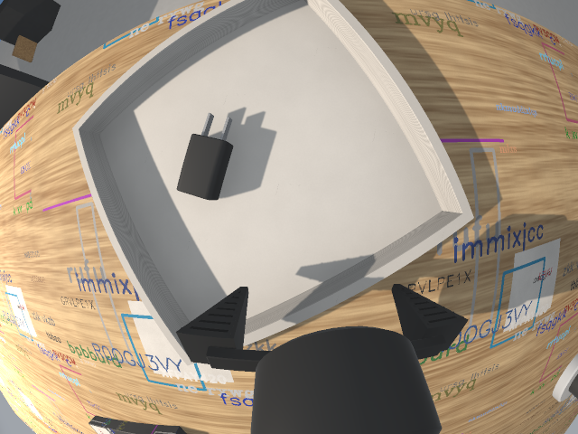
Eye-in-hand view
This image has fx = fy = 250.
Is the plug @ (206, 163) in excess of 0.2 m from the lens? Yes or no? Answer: no
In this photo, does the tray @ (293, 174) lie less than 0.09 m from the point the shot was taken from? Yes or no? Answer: no
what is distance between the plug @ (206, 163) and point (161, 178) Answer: 0.046 m
